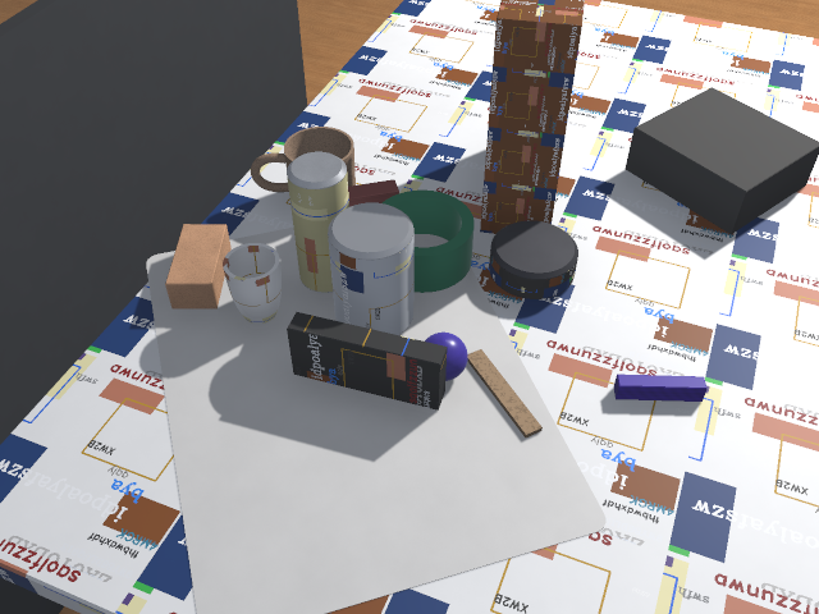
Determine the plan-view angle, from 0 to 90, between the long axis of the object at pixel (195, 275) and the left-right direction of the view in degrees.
90°
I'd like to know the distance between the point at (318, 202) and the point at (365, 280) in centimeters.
8.4 cm
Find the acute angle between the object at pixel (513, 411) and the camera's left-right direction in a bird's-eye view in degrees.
62°
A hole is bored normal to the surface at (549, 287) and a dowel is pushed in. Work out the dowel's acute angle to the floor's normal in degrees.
90°
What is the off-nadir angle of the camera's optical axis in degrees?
44°
